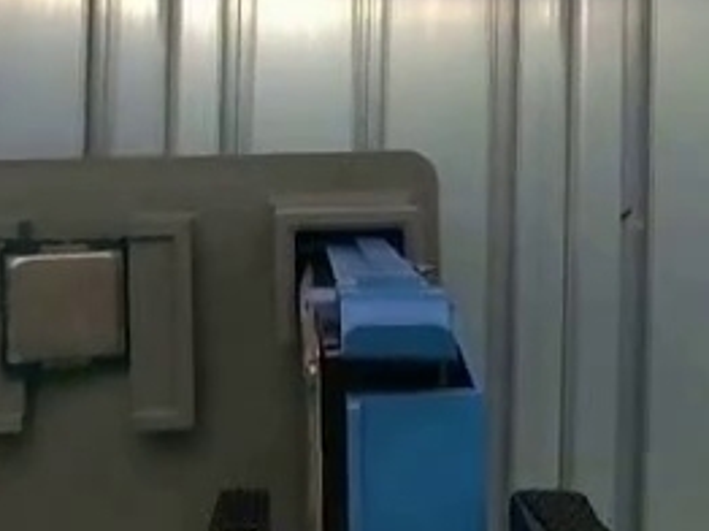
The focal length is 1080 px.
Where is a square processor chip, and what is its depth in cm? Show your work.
Location: (66, 304)
Opposite edges: (4, 306), (125, 306)
Size in the image = 125 - 4 = 121 px
Actual size ≈ 3.3 cm
Distance from the camera = focal length × actual size / size in the image = 1080 × 3.3 / 121 = 29.5 cm
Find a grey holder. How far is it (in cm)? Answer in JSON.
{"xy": [198, 242], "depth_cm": 30.7}
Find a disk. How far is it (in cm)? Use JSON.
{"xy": [399, 391], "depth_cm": 15.8}
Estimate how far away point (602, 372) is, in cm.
31.9
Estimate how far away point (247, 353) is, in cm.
30.6
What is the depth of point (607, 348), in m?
0.32
